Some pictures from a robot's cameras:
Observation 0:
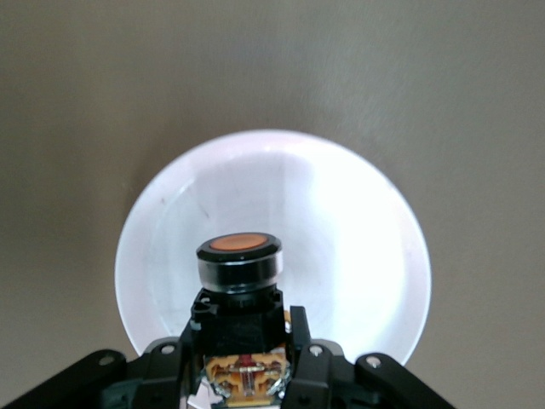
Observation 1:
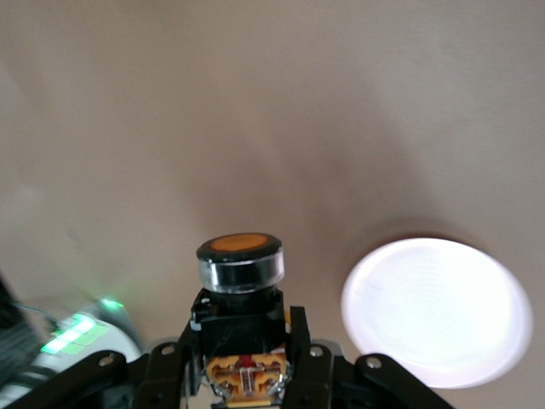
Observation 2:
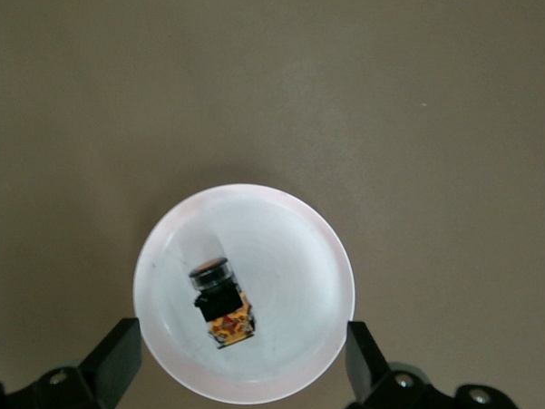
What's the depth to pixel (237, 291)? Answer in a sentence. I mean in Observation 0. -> Pixel (237, 291) is at a depth of 128 mm.
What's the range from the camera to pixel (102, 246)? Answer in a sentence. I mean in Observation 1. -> The camera is separated from pixel (102, 246) by 546 mm.
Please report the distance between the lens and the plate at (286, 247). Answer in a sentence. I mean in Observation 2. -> Measured from the camera, the plate at (286, 247) is 304 mm away.
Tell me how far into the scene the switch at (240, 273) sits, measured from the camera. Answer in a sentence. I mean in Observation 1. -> From the lens, the switch at (240, 273) is about 126 mm away.
